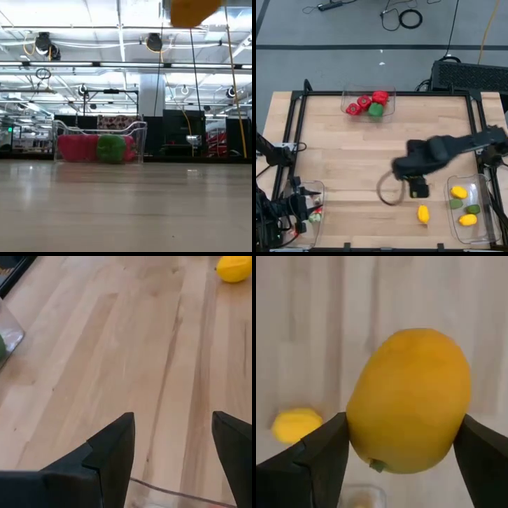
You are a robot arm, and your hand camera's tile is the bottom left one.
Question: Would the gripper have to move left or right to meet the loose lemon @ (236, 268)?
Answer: right

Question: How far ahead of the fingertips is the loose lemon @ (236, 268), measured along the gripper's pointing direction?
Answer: roughly 359 millimetres

